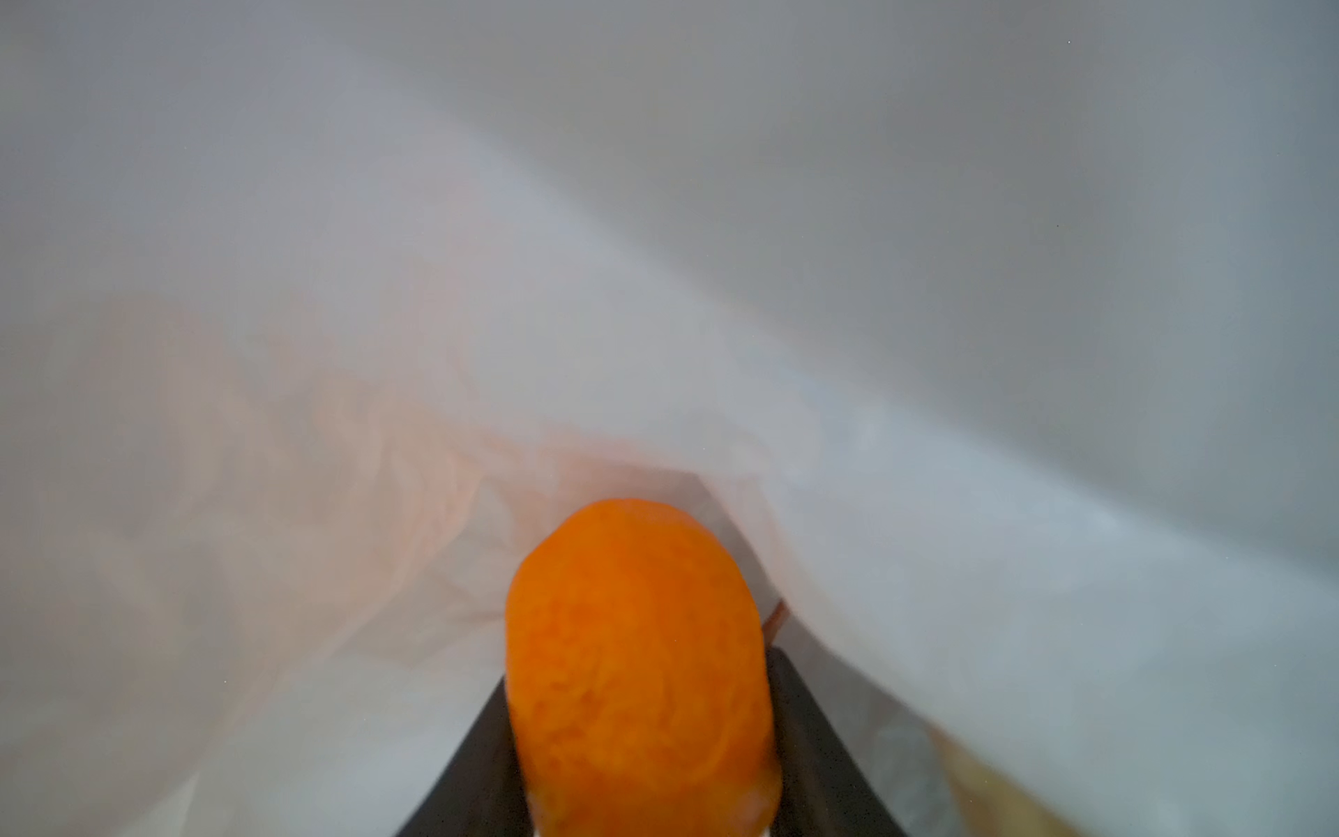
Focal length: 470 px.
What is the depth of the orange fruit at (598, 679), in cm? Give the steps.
Actual span ≈ 4.2 cm
Endpoints: (506, 691), (763, 658)
Apparent span = sqrt((763 - 506)^2 + (691 - 658)^2) = 259 px
Distance = focal length * actual span / apparent span = 470 * 4.2 / 259 = 7.6 cm
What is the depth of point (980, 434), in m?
0.11
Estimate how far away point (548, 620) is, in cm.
7.6
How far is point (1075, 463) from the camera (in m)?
0.10
